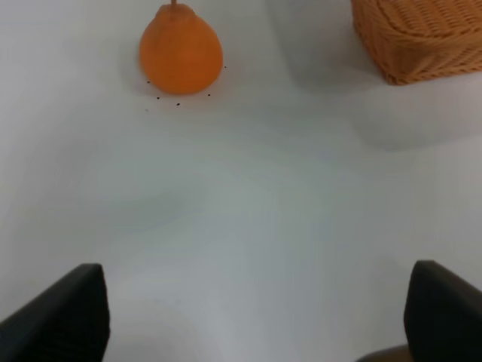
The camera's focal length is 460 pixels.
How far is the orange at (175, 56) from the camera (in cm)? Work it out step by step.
Actual span ≈ 8.0 cm
Opposite edges: (152, 83), (206, 22)
Span in the image = √((206 - 152)² + (83 - 22)²) = 81 px
Distance from the camera = focal length · actual span / span in the image = 460 · 8.0 / 81 = 45.4 cm
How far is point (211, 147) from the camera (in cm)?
44.2
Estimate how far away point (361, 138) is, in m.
0.439
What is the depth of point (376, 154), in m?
0.428
